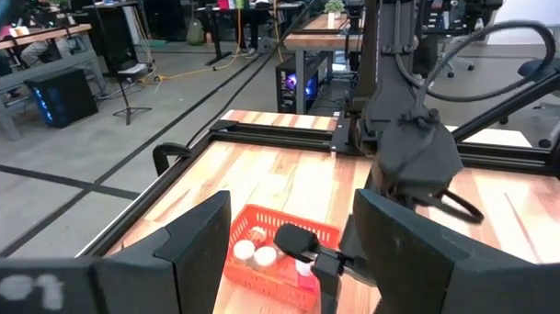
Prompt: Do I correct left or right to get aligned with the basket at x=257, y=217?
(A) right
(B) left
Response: B

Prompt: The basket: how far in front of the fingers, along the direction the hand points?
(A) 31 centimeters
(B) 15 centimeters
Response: A

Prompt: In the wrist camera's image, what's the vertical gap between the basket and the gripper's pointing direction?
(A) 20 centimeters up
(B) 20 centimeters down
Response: B

